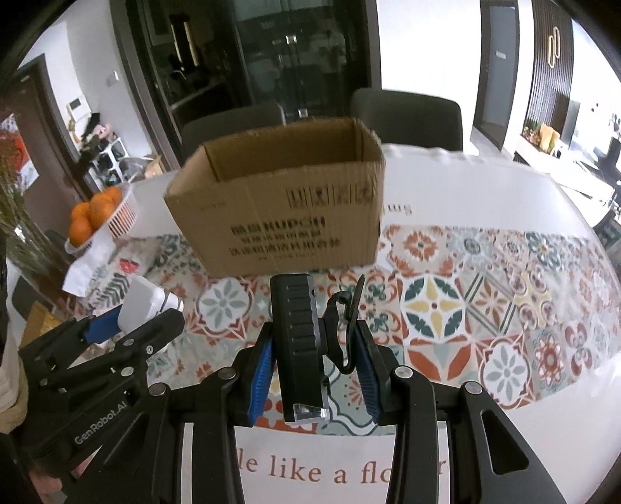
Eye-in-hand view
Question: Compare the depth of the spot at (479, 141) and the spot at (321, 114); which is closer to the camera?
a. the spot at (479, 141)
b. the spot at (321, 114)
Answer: b

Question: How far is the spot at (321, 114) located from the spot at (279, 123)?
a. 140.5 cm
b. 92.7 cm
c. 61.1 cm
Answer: b

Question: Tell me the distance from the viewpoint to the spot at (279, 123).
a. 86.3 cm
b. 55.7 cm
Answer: b

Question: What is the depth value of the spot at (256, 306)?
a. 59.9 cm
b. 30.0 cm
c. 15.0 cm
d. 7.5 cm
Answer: b

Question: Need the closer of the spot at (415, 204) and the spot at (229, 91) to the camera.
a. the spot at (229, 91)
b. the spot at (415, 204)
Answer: b

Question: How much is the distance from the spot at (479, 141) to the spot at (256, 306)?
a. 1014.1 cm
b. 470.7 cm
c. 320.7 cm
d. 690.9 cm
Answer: c

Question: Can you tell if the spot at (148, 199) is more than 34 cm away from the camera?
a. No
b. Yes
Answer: b

